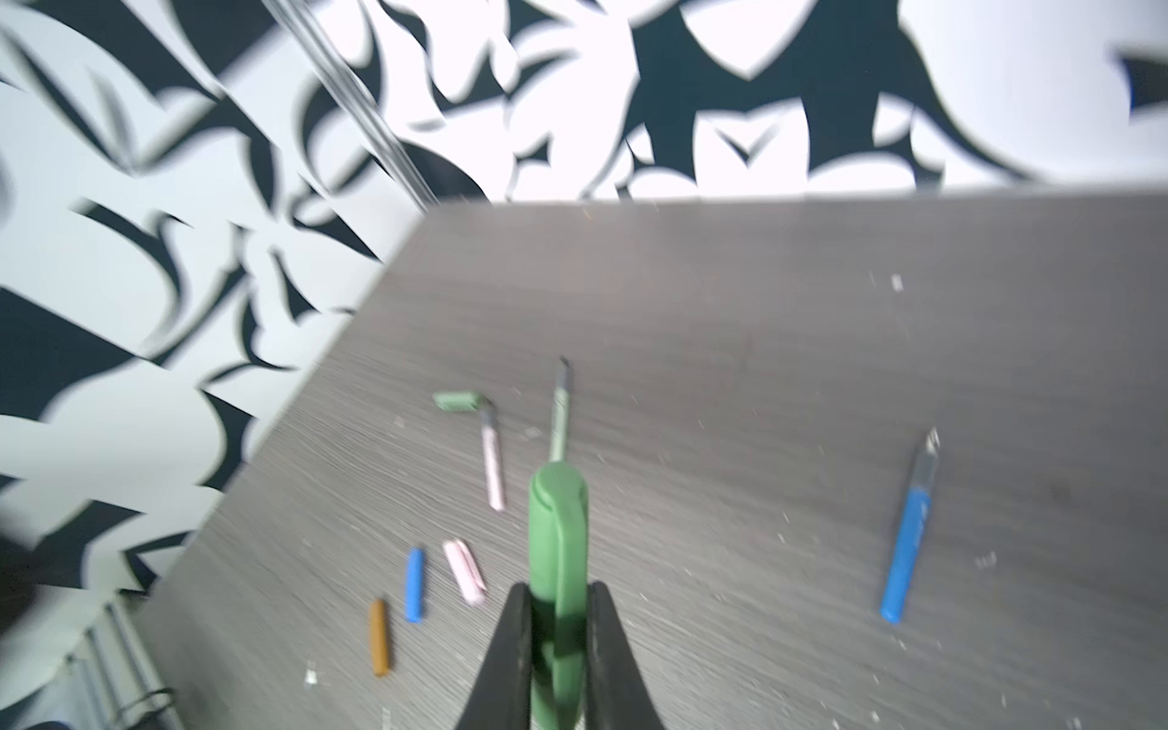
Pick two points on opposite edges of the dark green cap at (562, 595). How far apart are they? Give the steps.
True size ≈ 1.1 cm
Opposite edges: (531, 595), (586, 595)
Size in pixels = 586 − 531 = 55 px
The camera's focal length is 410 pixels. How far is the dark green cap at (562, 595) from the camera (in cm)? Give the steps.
Depth = focal length × true size / size in pixels = 410 × 1.1 / 55 = 8.2 cm
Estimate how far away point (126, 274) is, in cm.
51.3
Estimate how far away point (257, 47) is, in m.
0.576
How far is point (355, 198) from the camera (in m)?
0.726
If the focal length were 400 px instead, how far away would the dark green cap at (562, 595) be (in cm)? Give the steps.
Depth = focal length × true size / size in pixels = 400 × 1.1 / 55 = 8.0 cm
